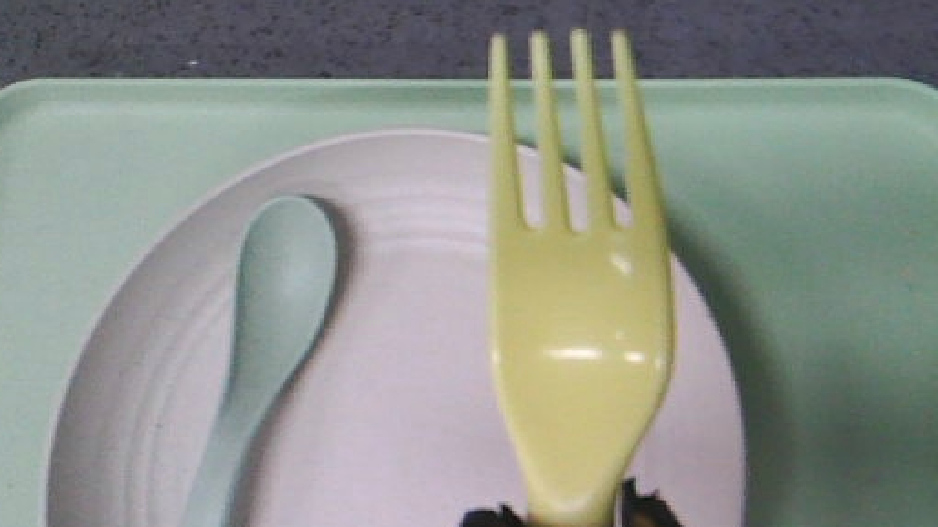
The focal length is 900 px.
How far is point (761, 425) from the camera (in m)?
0.299
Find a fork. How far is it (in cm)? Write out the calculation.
Position in the image: (584, 326)
Endpoints: (503, 412), (656, 407)
Apparent span = √((656 - 503)² + (412 - 407)²) = 153 px
Physical span ≈ 1.9 cm
Depth = focal length · physical span / apparent span = 900 · 1.9 / 153 = 11.2 cm
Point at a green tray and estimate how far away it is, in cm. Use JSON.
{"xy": [832, 202], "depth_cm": 31.1}
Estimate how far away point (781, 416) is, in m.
0.299
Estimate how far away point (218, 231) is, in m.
0.330
